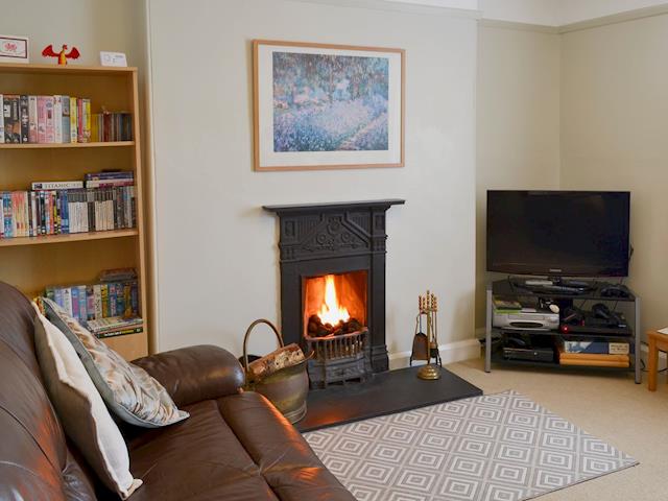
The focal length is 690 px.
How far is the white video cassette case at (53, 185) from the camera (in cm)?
351.8
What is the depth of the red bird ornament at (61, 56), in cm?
340.0
